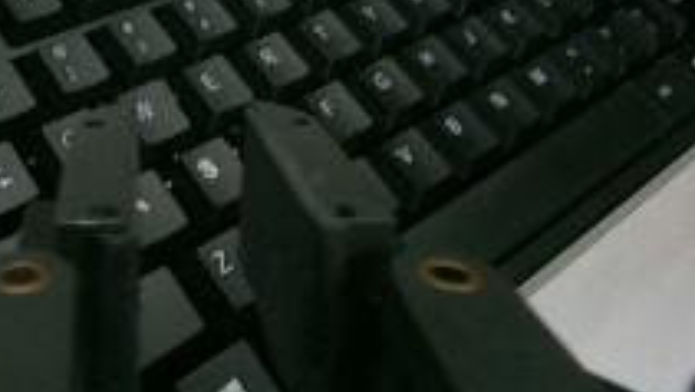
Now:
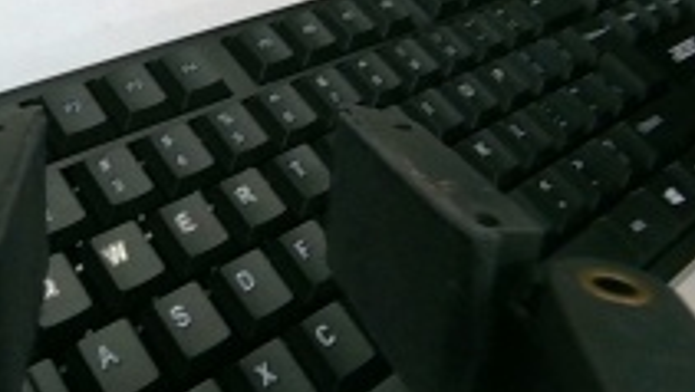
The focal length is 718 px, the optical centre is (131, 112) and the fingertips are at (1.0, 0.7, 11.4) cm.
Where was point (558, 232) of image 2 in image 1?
[581, 101]
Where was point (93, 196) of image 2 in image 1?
[118, 56]
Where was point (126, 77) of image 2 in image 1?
out of view
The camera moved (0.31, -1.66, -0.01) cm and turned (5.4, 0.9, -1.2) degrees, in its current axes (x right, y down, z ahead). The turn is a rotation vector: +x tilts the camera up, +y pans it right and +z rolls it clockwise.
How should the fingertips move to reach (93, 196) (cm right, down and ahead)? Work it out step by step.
Match in image 1: (118, 56)
Lens distortion: small
Corrected for the turn = (118, 56) rotated by (-5.4, -0.9, 1.2) degrees = (107, 123)
Shift in y = 123 - 196 = -73 px
Pixels from centre = 123 - 112 = 11 px
Depth = (focal length * move down - pixels from centre * move ahead) / shift = (718 * (-1.66) - 11 * (-0.01)) / (-73) = (-1191.88 - (-0.11)) / (-73) = -1191.77 / (-73) = 16.3 cm
Right of the camera = (x - centre x) * depth / focal length = (93 - 131) * 16.3 / 718 = -0.9 cm
Down from the camera = (y - centre y) * depth / focal length = (196 - 112) * 16.3 / 718 = 1.9 cm
Offset = (right, down, depth) - fingertips = (-0.9, 1.9, 16.3) - (1.0, 0.7, 11.4) = (-1.9, 1.2, 4.9) cm
Between the fingers? no
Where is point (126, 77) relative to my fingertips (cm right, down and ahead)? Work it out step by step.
Match in image 1: out of view, so can't triangulate
Depth: about 19.0 cm
Right of the camera = (x - centre x) * depth / focal length = (126 - 131) * 19.0 / 718 = -0.1 cm
Down from the camera = (y - centre y) * depth / focal length = (77 - 112) * 19.0 / 718 = -0.9 cm
Offset = (right, down, depth) - fingertips = (-0.1, -0.9, 19.0) - (1.0, 0.7, 11.4) = (-1.1, -1.6, 7.6) cm
Between the fingers? no
